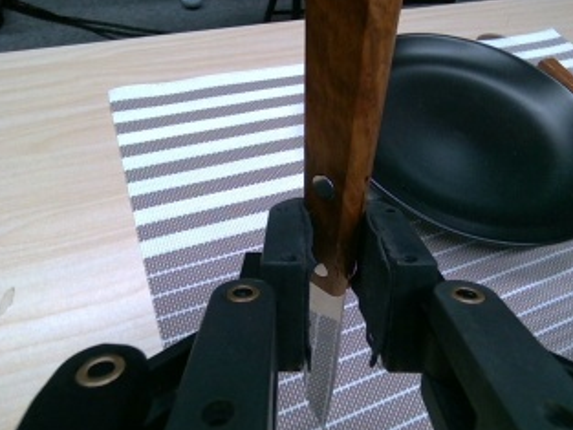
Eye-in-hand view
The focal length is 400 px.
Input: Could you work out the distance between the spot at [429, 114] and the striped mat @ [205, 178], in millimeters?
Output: Somewhere around 179mm.
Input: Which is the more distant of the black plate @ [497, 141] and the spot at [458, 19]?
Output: That would be the spot at [458, 19].
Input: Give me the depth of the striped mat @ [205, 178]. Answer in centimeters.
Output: Somewhere near 26.2cm.
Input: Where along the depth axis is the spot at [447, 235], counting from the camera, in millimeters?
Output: Approximately 253mm.
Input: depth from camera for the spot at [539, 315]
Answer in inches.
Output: Roughly 8.9in.
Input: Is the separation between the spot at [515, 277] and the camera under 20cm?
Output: nope
